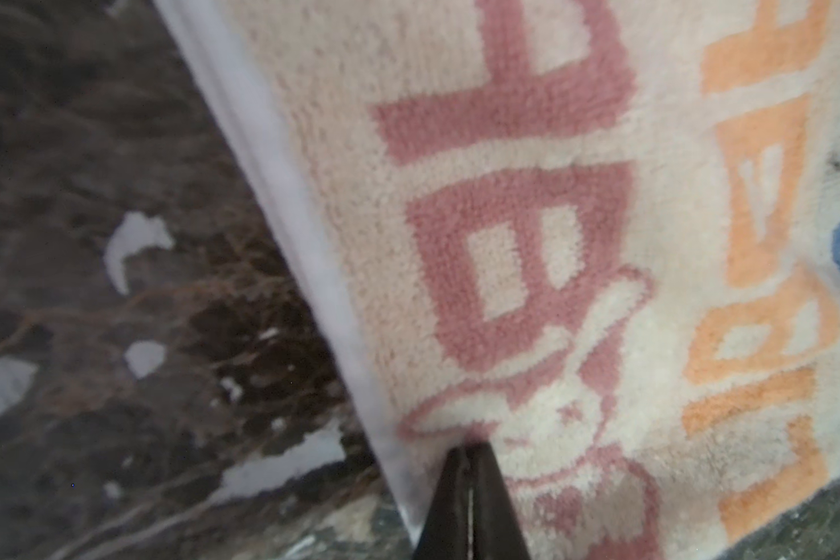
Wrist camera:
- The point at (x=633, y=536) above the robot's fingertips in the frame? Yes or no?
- No.
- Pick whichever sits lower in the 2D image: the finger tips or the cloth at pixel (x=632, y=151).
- The finger tips.
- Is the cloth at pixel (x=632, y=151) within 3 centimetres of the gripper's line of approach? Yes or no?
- No
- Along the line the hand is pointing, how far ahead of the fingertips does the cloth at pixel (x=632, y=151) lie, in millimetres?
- 13 millimetres.
